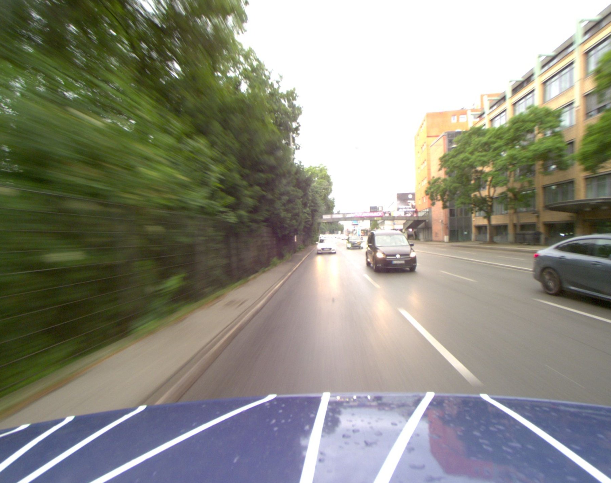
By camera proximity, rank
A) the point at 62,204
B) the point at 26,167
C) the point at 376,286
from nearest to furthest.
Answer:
the point at 26,167
the point at 62,204
the point at 376,286

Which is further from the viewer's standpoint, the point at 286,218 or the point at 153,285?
the point at 286,218

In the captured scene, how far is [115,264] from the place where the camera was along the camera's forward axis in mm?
4767

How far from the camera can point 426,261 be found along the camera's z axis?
1739 centimetres

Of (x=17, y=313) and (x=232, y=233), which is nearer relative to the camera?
(x=17, y=313)

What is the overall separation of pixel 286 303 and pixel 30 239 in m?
5.14

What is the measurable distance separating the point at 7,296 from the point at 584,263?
944cm

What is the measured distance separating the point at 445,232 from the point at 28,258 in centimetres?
5715

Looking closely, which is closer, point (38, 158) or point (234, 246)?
point (38, 158)

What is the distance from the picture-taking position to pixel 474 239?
170 feet

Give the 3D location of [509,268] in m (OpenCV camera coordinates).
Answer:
(5.85, 0.78, 8.34)

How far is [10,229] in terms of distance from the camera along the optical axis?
386 centimetres

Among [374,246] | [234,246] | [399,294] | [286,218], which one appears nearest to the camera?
[399,294]

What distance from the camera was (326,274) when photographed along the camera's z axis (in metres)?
13.3

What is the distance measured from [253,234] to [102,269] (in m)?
7.11

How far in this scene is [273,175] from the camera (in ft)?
35.4

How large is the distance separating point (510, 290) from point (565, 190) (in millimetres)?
33241

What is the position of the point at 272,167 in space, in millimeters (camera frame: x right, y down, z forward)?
(-1074, -2511, 10596)

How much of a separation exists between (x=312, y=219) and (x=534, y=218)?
27.4 m

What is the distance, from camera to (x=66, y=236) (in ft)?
14.2

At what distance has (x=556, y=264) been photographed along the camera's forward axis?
6551 mm

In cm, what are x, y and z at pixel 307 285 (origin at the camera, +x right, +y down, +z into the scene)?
(11, 153, 1070)

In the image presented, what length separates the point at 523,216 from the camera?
37871 millimetres
